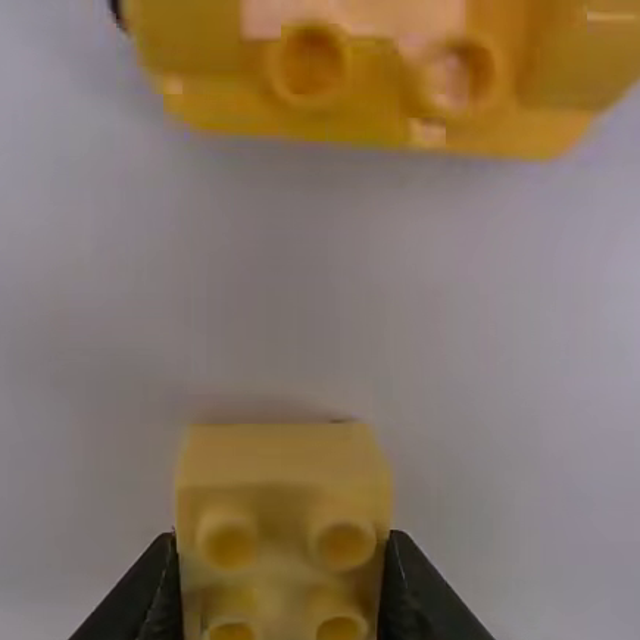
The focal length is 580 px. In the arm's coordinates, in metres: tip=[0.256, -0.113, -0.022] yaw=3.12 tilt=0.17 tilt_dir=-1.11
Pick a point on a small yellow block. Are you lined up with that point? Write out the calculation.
Small yellow block: pixel (283, 462)
Where the gripper would land: (273, 567)
Error right in the image ≈ 0.003 m
Error up in the image ≈ 0.021 m
Image right, in the arm's axes = (cos(yaw), sin(yaw)) = (cos(3.12), sin(3.12)) = (-1.000, 0.022)
Image up, in the arm's axes = (-sin(yaw), cos(yaw)) = (-0.022, -1.000)
Move = error right × image right + error up × image up = 0.003 × (-1.000, 0.022) + 0.021 × (-0.022, -1.000) = (-0.003, -0.021) m
Target = tip + move = (0.256, -0.113) + (-0.003, -0.021) = (0.253, -0.134) m
Distance to move = √((-0.003)² + (-0.021)²) = 0.021 m
Lined up (within 0.02 m)? 0.021 ≥ 0.02, so no
